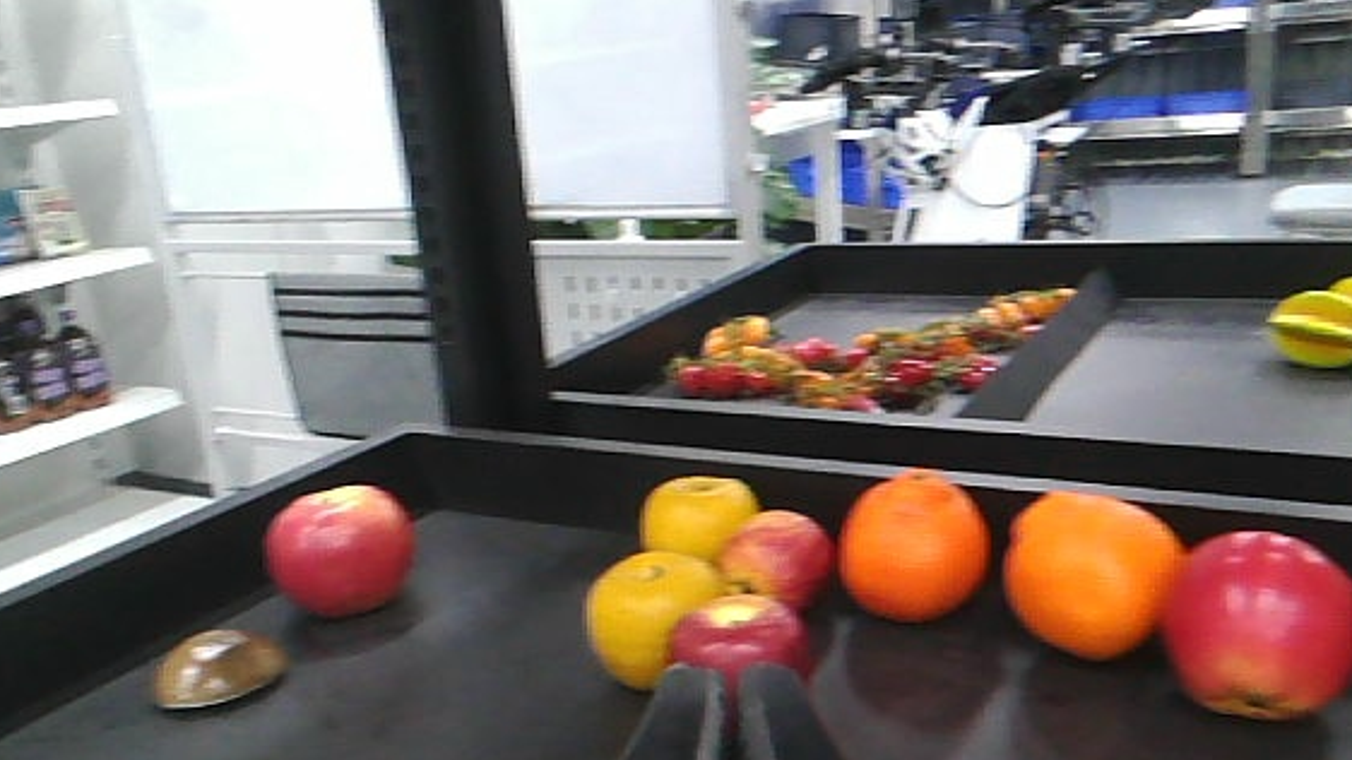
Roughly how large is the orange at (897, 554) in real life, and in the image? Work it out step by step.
Real size ≈ 9.5 cm
Edges: (842, 582), (980, 513)
Size in pixels = sqrt((980 - 842)^2 + (582 - 513)^2) = 154 px
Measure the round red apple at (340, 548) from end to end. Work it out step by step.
Real size ≈ 8.8 cm
Edges: (330, 488), (351, 614)
Size in pixels = sqrt((351 - 330)^2 + (614 - 488)^2) = 128 px
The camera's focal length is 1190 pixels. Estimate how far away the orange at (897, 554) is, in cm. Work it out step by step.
Distance = focal length * real size / size in pixels = 1190 * 9.5 / 154 = 73.4 cm
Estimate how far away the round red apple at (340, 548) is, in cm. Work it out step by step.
Distance = focal length * real size / size in pixels = 1190 * 8.8 / 128 = 81.8 cm
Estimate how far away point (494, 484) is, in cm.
98.4
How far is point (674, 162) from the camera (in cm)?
161.8
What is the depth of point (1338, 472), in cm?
77.9
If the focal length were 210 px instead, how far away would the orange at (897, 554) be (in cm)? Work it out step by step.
Distance = focal length * real size / size in pixels = 210 * 9.5 / 154 = 13.0 cm
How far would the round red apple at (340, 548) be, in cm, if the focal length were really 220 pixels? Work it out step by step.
Distance = focal length * real size / size in pixels = 220 * 8.8 / 128 = 15.1 cm
